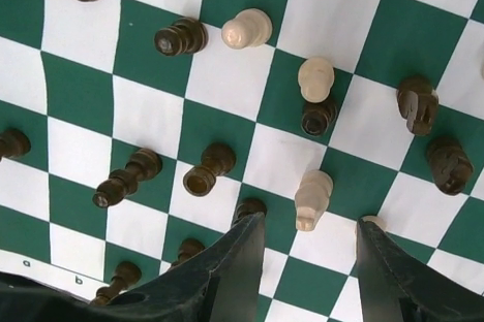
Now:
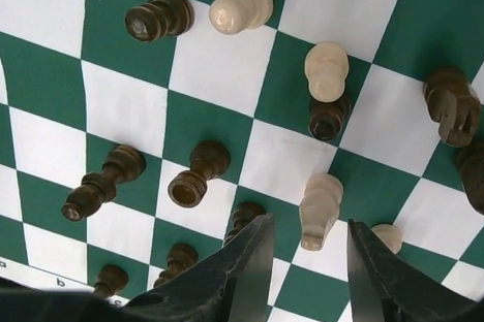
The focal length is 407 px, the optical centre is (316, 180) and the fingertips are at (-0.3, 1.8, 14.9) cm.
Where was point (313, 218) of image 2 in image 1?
[305, 202]
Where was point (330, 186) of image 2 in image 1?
[321, 179]
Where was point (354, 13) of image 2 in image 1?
[337, 34]
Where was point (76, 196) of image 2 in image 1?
[104, 187]
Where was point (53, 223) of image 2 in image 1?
[76, 222]
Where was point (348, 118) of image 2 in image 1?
[335, 120]
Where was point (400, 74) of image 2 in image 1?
[377, 83]
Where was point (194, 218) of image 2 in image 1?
[203, 214]
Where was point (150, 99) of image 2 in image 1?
[169, 107]
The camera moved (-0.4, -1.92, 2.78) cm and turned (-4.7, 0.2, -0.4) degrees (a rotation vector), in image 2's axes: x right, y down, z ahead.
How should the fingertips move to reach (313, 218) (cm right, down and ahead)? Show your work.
Match in image 1: (305, 202)
Lens distortion: small
With the camera's turn undone = (305, 202) rotated by (4.7, -0.2, 0.4) degrees = (304, 169)
Shift in y = 169 - 218 = -49 px
Pixels from centre = 169 - 180 = -11 px
Depth = (focal length * move down - pixels from centre * move ahead) / shift = (407 * (-1.92) - (-11) * 2.78) / (-49) = (-781.44 - (-30.58)) / (-49) = -750.86 / (-49) = 15.3 cm
Right of the camera = (x - centre x) * depth / focal length = (313 - 316) * 15.3 / 407 = -0.1 cm
Down from the camera = (y - centre y) * depth / focal length = (218 - 180) * 15.3 / 407 = 1.4 cm
Offset = (right, down, depth) - fingertips = (-0.1, 1.4, 15.3) - (-0.3, 1.8, 14.9) = (0.2, -0.4, 0.4) cm
Between the fingers? yes
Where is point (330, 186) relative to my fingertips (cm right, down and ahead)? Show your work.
Match in image 1: (321, 179)
Lens distortion: small
With the camera's turn undone = (321, 179) rotated by (4.7, -0.2, 0.4) degrees = (320, 146)
Shift in y = 146 - 186 = -40 px
Pixels from centre = 146 - 180 = -34 px
Depth = (focal length * move down - pixels from centre * move ahead) / shift = (407 * (-1.92) - (-34) * 2.78) / (-40) = (-781.44 - (-94.52)) / (-40) = -686.92 / (-40) = 17.2 cm
Right of the camera = (x - centre x) * depth / focal length = (330 - 316) * 17.2 / 407 = 0.6 cm
Down from the camera = (y - centre y) * depth / focal length = (186 - 180) * 17.2 / 407 = 0.3 cm
Offset = (right, down, depth) - fingertips = (0.6, 0.3, 17.2) - (-0.3, 1.8, 14.9) = (0.9, -1.5, 2.3) cm
Between the fingers? no
